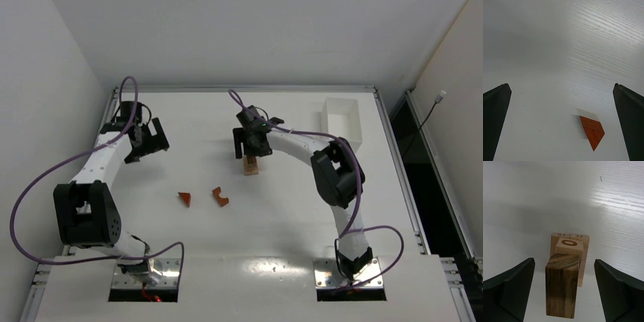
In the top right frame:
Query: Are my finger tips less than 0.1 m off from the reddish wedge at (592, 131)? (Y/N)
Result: N
